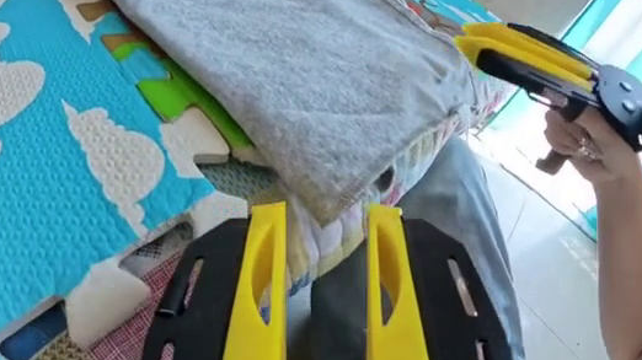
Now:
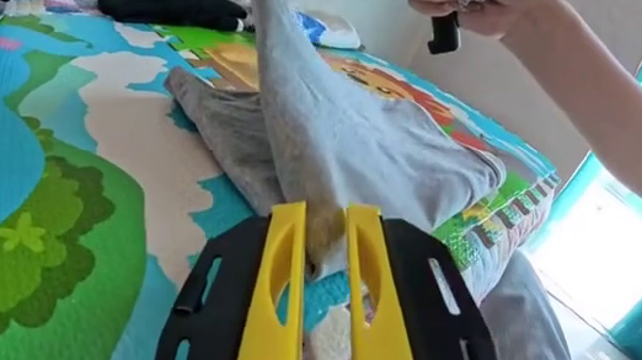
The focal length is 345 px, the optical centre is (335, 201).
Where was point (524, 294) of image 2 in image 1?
[458, 191]
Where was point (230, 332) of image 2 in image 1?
on the gripper
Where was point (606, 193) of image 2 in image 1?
hidden
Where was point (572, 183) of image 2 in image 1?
hidden
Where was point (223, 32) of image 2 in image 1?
out of view
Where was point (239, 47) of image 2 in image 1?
out of view
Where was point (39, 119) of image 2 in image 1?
out of view
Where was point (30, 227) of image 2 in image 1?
out of view
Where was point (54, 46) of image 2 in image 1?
out of view
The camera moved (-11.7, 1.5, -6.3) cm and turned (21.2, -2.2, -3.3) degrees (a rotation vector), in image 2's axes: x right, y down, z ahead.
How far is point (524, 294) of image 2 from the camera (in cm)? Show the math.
In image 1: (458, 191)
Lens distortion: too large to triangulate
Depth by eye ≈ 48.3 cm
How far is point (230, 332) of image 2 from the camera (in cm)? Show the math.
In image 1: it moves with the camera, so can't triangulate
Depth by eye ≈ 7.5 cm
